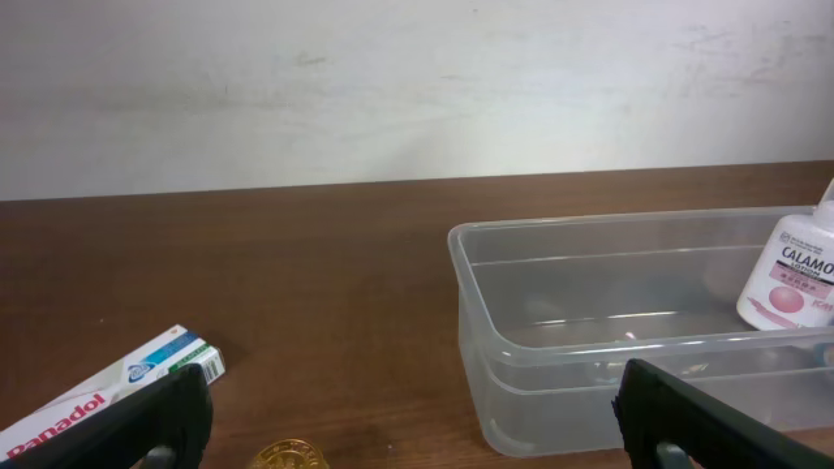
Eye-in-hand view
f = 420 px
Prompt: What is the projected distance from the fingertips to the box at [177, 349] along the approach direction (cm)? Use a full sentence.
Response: Along where the gripper points, the separation between its tips and the box at [177, 349] is 16.3 cm.

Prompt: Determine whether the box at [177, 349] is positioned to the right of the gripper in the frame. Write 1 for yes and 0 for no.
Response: 0

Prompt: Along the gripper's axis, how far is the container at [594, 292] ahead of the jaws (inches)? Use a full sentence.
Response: The remaining forward travel before the fingers are even with the container at [594, 292] is 8.7 in.

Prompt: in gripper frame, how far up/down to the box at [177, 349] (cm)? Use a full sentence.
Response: In the end effector's frame, the vertical correction needed to align with the box at [177, 349] is 13.4 cm down.

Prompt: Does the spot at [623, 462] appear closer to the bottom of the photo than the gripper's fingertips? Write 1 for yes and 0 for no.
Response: 1.

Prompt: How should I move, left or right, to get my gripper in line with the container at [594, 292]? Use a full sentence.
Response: Measured against the claw, the container at [594, 292] lies right.

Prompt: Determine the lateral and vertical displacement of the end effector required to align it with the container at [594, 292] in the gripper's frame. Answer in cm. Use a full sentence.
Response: Aligning the claw with the container at [594, 292] in the end effector's frame takes 14.6 cm right and 12.3 cm down.

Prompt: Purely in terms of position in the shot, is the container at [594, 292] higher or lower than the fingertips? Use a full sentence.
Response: In the shot, the container at [594, 292] appears higher than the fingertips.

